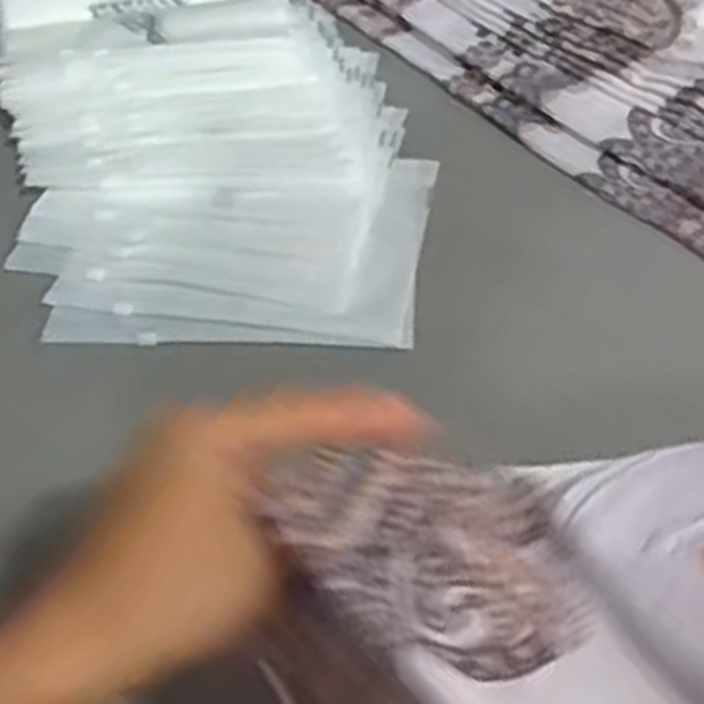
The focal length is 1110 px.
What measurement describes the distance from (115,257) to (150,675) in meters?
0.370

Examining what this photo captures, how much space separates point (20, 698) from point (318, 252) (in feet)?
1.275

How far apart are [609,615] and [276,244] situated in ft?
1.188

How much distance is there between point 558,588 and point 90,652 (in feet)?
0.565

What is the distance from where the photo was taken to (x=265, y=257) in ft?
2.300

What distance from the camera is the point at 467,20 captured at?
0.840 metres

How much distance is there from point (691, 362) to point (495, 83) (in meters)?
0.270

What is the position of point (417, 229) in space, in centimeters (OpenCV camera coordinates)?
(4.2, -8.1, 71.5)

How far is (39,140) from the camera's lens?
76.4cm

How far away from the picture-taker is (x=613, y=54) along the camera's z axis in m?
0.792

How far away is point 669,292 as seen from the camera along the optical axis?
66.6cm

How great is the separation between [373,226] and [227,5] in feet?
0.970

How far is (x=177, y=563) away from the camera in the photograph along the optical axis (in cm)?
37.3

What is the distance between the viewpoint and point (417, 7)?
2.836 feet

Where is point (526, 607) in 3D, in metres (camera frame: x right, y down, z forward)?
(0.062, 0.090, 0.408)

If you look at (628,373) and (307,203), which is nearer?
(628,373)

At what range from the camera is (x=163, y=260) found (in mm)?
699

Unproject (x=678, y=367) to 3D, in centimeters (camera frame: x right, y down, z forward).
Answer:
(18.5, 0.7, 64.2)

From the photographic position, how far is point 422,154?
30.05 inches
